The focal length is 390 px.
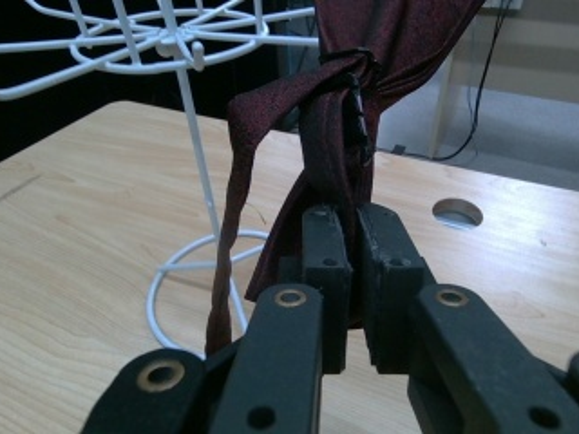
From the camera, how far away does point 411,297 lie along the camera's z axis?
76mm

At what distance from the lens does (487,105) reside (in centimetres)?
189.6

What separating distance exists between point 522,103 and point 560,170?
23.17 inches

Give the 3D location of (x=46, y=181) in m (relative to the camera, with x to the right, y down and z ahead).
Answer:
(-0.288, -0.042, 0.484)

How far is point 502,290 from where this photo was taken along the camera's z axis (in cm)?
31.4

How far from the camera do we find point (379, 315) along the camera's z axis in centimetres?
7.7

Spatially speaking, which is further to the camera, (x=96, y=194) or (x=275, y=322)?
(x=96, y=194)

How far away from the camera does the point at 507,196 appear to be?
40.3 centimetres

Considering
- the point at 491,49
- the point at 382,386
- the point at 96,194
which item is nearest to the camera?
the point at 382,386

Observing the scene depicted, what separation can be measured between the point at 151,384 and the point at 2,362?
32.2cm

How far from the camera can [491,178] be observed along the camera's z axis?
428 mm

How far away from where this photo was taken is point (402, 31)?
11.1cm

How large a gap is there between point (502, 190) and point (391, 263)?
0.396m

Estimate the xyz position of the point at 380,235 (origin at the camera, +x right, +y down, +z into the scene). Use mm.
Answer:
(21, 4, 87)

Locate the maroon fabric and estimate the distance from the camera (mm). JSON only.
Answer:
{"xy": [332, 172], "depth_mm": 100}

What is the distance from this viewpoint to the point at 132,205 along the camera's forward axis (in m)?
0.436

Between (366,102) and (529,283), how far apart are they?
28.9 cm

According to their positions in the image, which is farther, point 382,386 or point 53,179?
point 53,179
